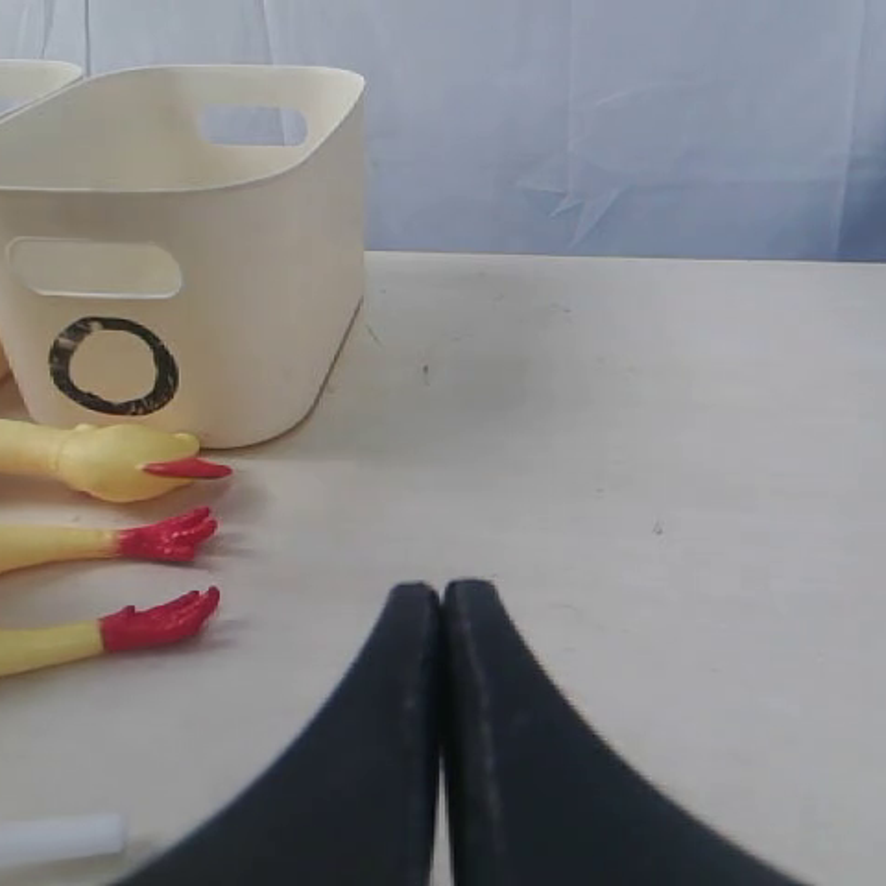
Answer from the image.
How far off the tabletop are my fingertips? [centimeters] about 18.6cm
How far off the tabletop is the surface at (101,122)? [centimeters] about 12.0cm
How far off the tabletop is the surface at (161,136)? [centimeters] about 10.0cm
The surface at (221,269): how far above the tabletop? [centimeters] about 10.8cm
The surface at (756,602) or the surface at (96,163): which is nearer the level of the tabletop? the surface at (756,602)
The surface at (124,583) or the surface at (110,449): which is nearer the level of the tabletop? the surface at (124,583)
